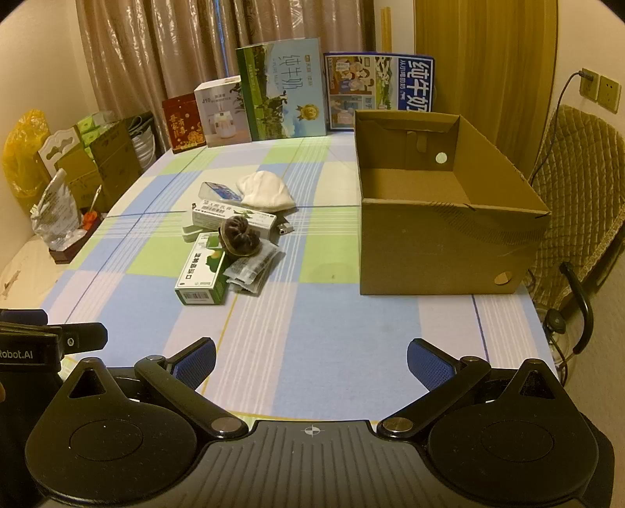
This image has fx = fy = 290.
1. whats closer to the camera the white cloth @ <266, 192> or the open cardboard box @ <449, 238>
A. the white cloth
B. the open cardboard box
B.
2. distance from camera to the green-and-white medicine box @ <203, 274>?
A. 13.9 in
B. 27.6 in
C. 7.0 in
A.
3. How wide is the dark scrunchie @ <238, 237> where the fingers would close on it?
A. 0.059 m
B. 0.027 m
A.
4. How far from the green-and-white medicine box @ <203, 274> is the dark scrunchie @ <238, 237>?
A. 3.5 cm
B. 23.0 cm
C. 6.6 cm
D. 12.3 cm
C.
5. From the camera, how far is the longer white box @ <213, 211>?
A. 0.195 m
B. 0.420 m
B.
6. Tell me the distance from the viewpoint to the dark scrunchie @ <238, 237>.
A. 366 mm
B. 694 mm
A.
